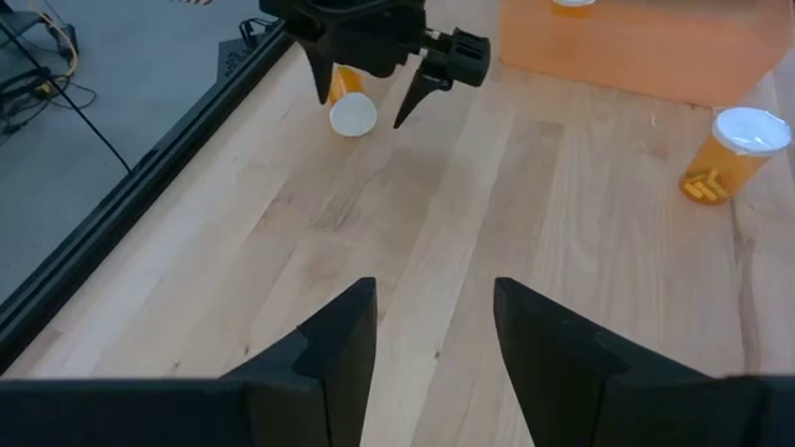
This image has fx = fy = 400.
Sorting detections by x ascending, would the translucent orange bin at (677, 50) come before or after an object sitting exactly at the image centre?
after
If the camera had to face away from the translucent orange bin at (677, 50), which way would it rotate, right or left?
left
